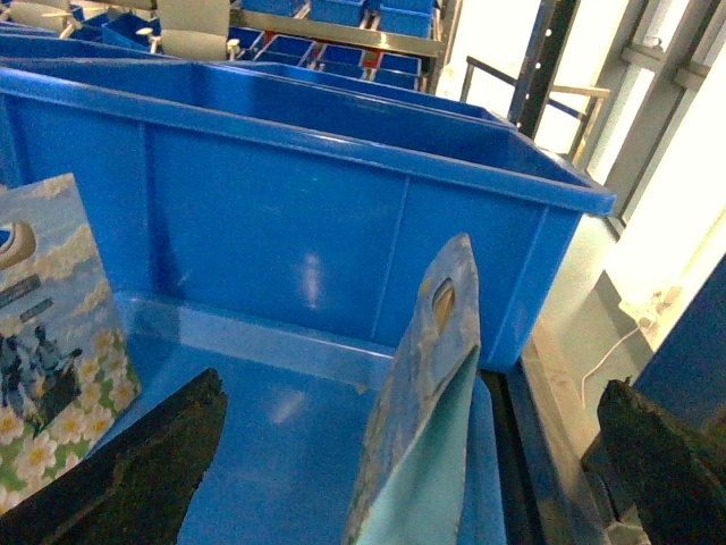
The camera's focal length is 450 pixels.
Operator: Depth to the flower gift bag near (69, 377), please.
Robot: Approximately 0.244 m.
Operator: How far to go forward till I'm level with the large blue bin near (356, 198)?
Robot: Approximately 0.233 m.
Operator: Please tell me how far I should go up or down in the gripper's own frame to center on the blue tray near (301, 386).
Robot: 0.176 m down.
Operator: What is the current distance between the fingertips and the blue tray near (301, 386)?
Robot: Approximately 0.265 m.
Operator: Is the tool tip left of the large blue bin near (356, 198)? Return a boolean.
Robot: False
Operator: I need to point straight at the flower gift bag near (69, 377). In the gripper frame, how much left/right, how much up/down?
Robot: 0.176 m to the left and 0.097 m down.
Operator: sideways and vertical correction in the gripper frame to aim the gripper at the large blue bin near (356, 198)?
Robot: 0.025 m to the left and 0.040 m down.
